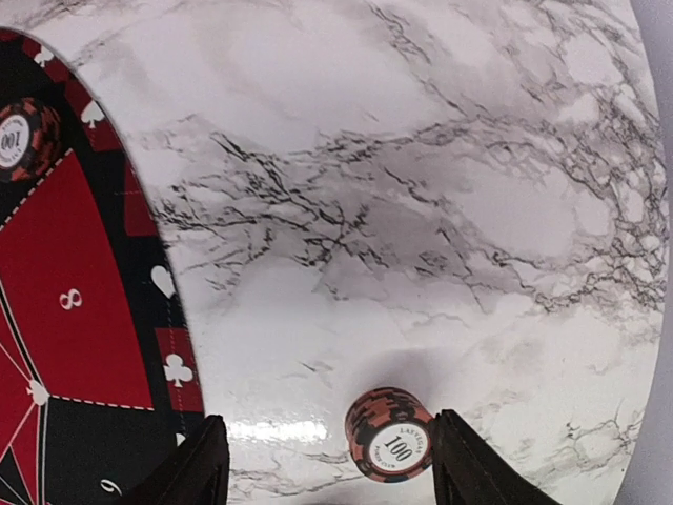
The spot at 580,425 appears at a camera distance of 17.9 cm.
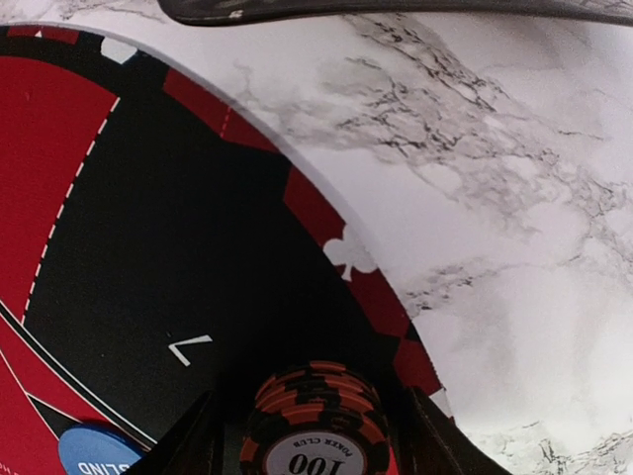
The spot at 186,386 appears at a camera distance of 9.4 cm.
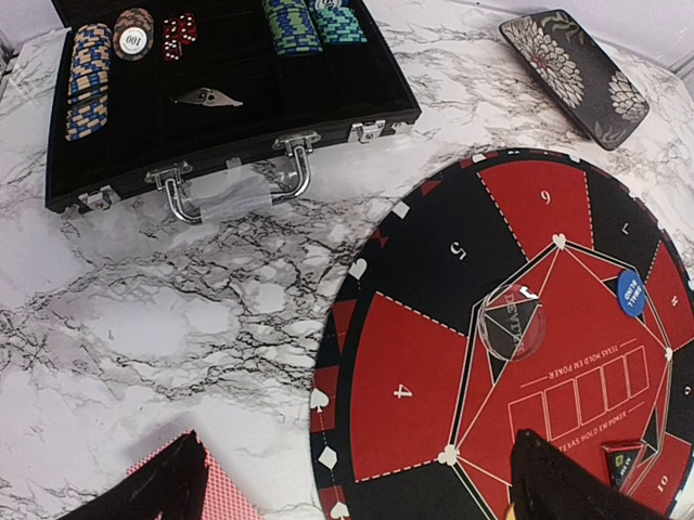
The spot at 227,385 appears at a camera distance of 22.8 cm.
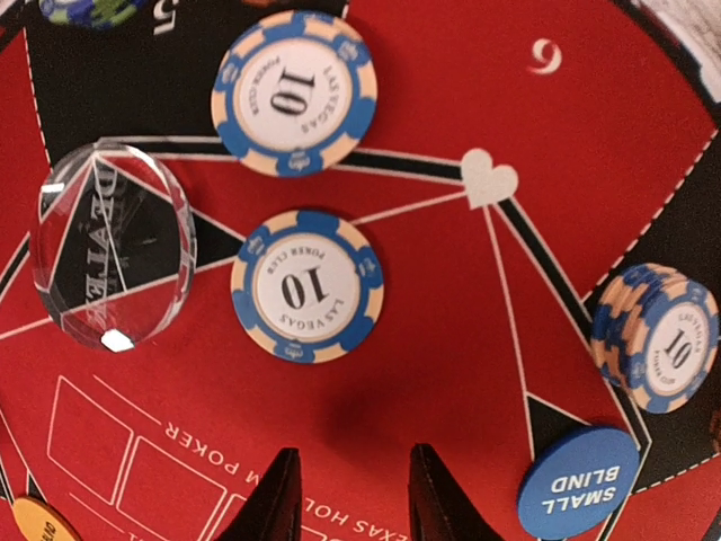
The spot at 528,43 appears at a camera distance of 9.2 cm.
